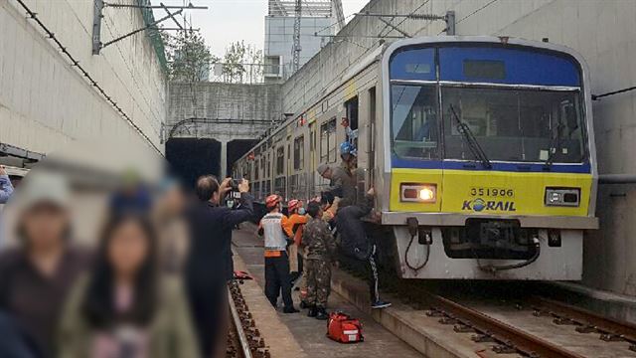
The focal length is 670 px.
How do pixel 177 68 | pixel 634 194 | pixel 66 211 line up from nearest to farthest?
pixel 66 211 → pixel 634 194 → pixel 177 68

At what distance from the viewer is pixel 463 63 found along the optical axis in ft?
25.9

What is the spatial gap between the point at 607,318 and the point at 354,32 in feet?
54.4

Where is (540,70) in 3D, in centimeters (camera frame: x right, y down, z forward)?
(262, -129, 795)

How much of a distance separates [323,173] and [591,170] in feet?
10.9

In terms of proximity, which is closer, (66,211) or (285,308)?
(66,211)

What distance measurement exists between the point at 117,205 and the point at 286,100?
3225 centimetres

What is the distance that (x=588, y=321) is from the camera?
7031 mm

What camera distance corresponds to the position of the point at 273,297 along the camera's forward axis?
8.87 metres

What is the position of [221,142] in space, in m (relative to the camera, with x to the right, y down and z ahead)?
(-4.92, -1.84, 34.19)

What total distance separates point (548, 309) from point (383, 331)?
6.56ft

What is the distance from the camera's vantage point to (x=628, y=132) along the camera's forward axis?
26.2 feet

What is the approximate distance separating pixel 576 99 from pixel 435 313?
2.99 meters

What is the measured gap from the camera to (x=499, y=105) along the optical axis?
781 cm

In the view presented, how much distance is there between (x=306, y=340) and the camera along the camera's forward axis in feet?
23.5

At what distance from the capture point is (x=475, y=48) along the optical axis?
7973 mm

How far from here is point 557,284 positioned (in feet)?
29.7

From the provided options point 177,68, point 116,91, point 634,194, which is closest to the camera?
point 634,194

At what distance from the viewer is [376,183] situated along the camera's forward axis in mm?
7754

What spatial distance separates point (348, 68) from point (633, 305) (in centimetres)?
1614

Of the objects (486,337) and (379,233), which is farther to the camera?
(379,233)

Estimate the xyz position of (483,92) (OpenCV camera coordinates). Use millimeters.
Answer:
(1928, -1002, 7848)

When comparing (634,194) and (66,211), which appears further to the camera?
(634,194)
